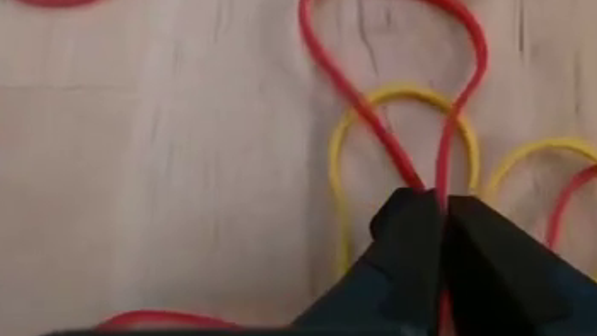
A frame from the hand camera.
the spot at (345, 33) depth: 12.3 centimeters
d(the spot at (265, 265), the spot at (132, 89)): 4.7 centimeters
the spot at (21, 241) to the spot at (210, 110) straight line: 4.3 centimeters
depth at the spot at (21, 241): 11.8 centimeters
point-to-point distance the spot at (86, 272)–the spot at (219, 205): 2.7 centimeters
depth to the spot at (219, 205): 11.6 centimeters
distance from camera to the spot at (265, 265): 11.2 centimeters
